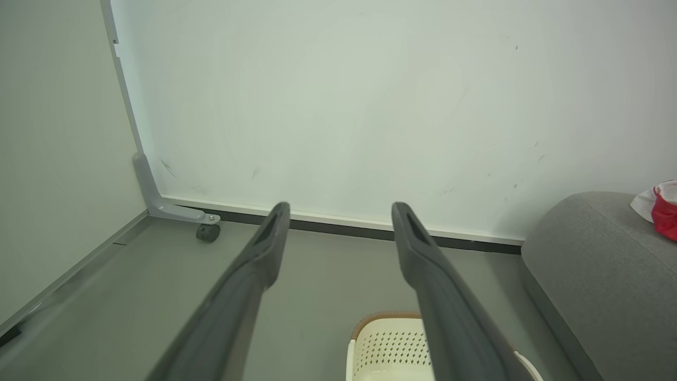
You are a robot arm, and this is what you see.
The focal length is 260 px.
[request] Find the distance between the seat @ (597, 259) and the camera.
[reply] Estimated at 491 millimetres.
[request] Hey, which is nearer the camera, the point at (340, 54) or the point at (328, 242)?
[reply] The point at (340, 54) is closer to the camera.
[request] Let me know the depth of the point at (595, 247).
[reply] 503 millimetres, roughly.
